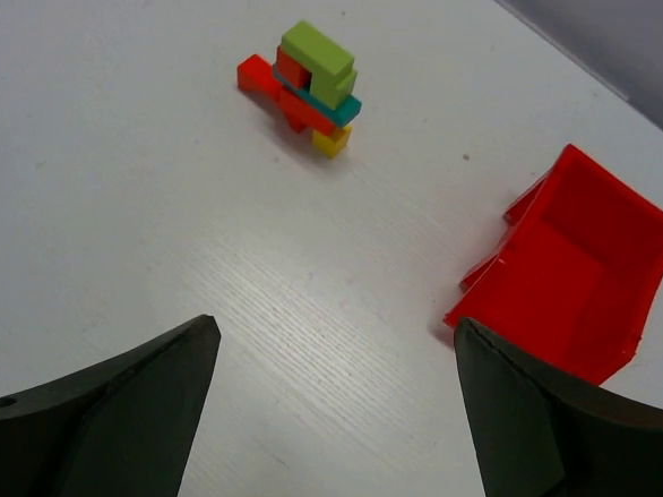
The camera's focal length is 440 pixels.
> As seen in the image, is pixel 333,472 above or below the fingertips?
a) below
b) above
a) below
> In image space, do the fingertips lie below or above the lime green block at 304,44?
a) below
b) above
a) below
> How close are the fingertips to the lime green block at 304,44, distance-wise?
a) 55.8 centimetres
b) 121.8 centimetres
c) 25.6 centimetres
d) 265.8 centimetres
c) 25.6 centimetres
